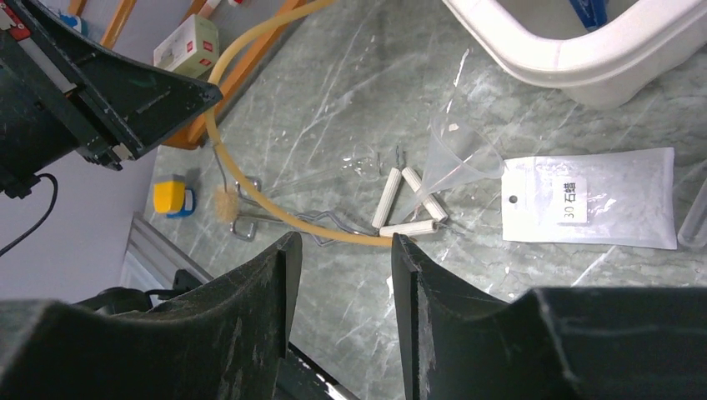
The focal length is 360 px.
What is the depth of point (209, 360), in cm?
6.1
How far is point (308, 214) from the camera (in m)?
0.38
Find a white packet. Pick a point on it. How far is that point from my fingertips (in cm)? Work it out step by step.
Where the fingertips would meet: at (346, 243), depth ~ 14.9 cm
White packet: at (580, 199), depth ~ 23.4 cm
Ahead = object depth - fingertip depth = 23.4 - 14.9 = 8.5 cm
Right of the fingertips ~ 14.9 cm
Down from the fingertips ~ -1.8 cm
Straight-line distance = sqrt(ahead**2 + right**2 + down**2) = sqrt(8.5**2 + 14.9**2 + (-1.8)**2) = 17.2 cm
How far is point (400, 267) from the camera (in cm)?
10.8
